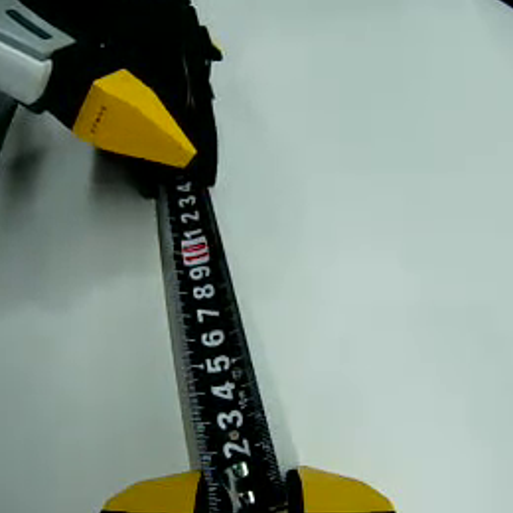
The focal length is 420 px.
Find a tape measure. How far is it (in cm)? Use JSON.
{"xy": [225, 415], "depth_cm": 11.8}
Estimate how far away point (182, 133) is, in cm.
16.8
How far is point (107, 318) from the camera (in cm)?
16.0
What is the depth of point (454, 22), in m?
0.32
